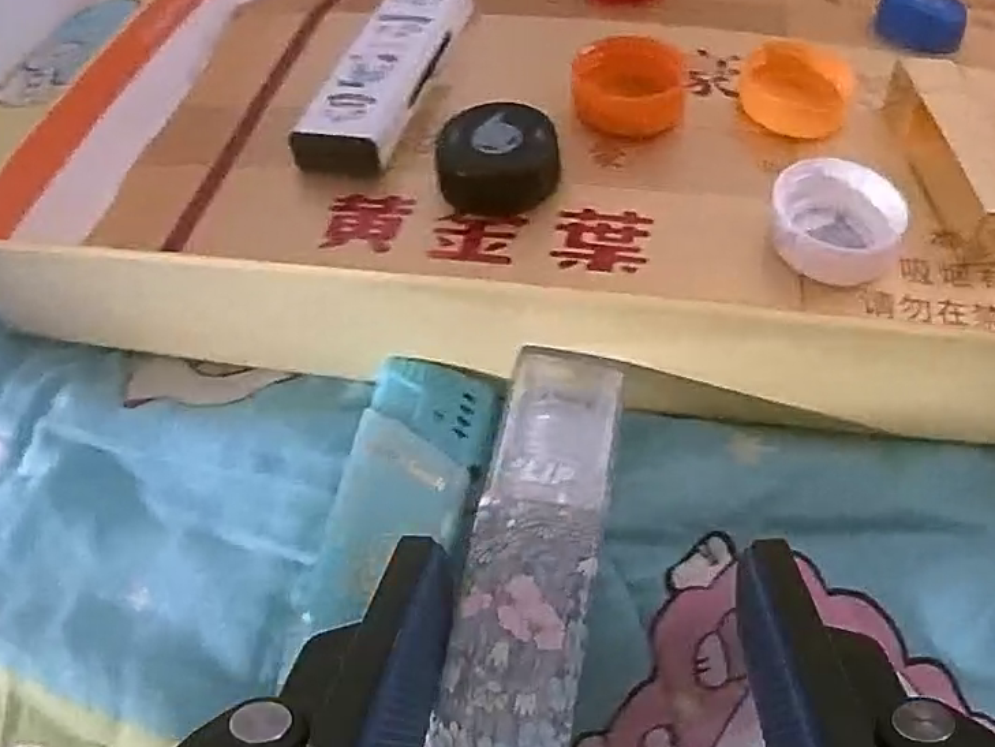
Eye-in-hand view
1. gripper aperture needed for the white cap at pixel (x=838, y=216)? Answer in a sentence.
It measures about 3.0 cm.
